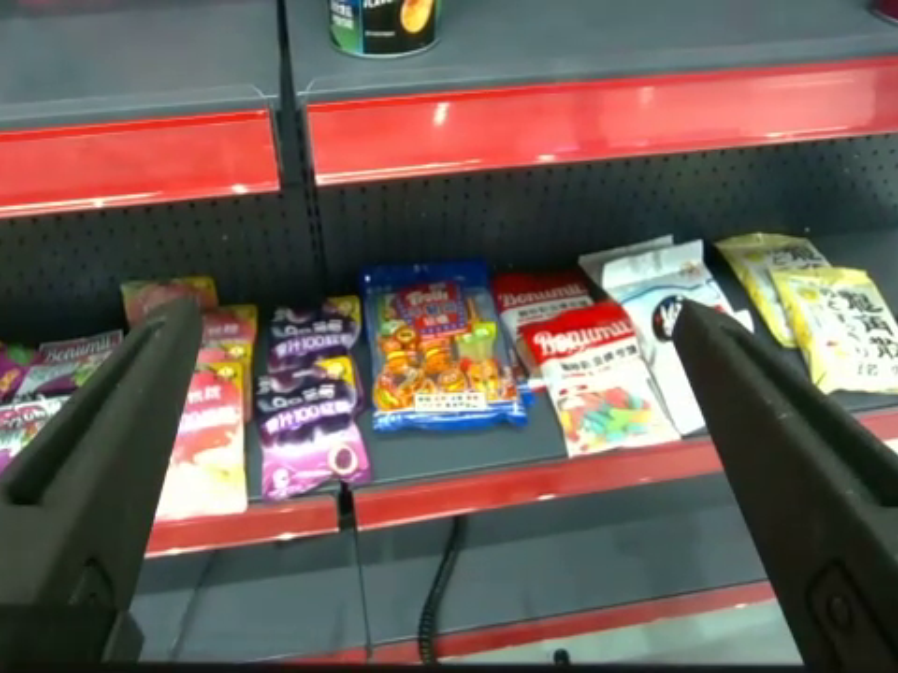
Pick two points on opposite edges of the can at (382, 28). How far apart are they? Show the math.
True span ≈ 6.0 cm
Endpoints: (330, 28), (436, 28)
Span in the image = 436 - 330 = 106 px
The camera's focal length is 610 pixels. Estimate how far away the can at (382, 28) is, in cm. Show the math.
Distance from the camera = focal length × true span / span in the image = 610 × 6.0 / 106 = 34.5 cm
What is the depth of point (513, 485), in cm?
64.2
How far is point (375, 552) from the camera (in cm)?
97.3
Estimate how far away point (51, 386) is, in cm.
68.9
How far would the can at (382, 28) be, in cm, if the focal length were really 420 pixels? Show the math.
Distance from the camera = focal length × true span / span in the image = 420 × 6.0 / 106 = 23.8 cm
